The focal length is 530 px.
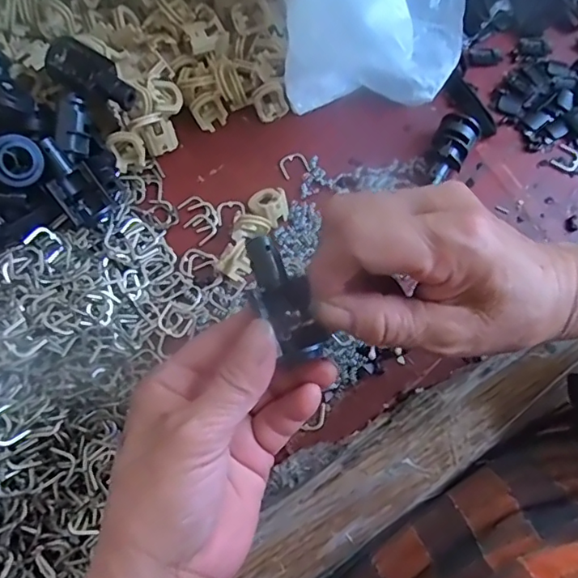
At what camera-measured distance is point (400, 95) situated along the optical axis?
279 mm

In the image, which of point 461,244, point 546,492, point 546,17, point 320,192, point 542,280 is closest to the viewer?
point 461,244

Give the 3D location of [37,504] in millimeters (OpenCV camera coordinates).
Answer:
(-128, 110, 267)

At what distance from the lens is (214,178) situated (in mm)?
355

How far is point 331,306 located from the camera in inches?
7.65

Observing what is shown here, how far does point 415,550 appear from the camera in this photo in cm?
25.9

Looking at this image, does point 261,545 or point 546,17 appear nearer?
point 261,545

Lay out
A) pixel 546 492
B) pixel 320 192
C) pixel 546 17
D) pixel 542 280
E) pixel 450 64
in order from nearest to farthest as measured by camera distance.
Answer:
pixel 542 280
pixel 546 492
pixel 450 64
pixel 320 192
pixel 546 17

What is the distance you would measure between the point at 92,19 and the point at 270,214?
0.176 meters

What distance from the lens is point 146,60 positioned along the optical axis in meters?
0.353

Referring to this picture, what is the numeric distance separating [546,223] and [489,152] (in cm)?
6.3

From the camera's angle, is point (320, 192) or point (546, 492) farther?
point (320, 192)

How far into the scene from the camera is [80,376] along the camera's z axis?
11.12 inches

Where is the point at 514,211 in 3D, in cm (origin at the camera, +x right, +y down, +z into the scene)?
(15.3, -5.2, 35.6)

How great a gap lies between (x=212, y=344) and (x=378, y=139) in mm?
219

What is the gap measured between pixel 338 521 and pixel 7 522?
0.165 metres

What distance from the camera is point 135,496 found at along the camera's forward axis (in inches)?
7.19

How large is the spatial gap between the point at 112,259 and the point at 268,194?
0.107m

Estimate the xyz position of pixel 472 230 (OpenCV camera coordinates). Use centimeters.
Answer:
(6.1, -1.9, 17.4)

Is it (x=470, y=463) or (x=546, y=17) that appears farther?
(x=546, y=17)

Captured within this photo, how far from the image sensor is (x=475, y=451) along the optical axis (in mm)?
289

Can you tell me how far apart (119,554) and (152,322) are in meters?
0.156

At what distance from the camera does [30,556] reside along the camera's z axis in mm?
265
